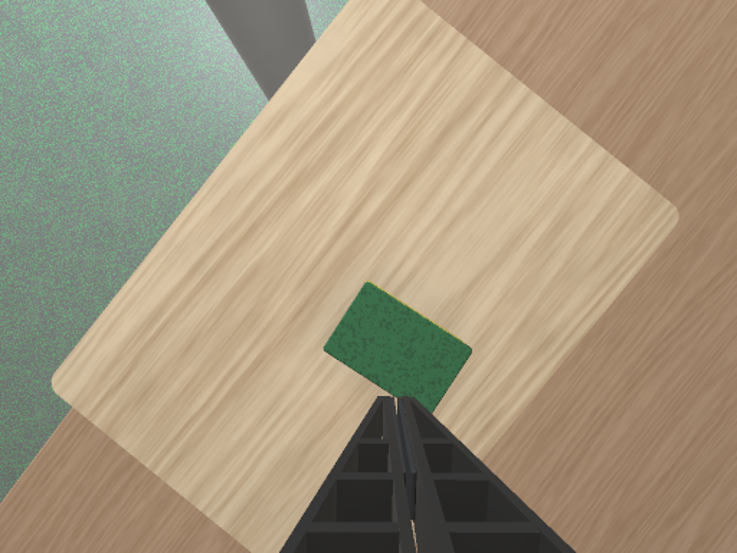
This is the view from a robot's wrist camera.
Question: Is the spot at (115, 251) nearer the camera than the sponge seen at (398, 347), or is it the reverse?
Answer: sponge seen at (398, 347)

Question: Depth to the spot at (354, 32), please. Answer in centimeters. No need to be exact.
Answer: 33

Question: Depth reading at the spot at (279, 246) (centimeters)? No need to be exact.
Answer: 33

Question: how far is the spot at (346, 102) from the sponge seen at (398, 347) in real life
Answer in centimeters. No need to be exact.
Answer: 20

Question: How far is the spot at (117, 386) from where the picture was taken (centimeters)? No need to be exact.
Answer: 33

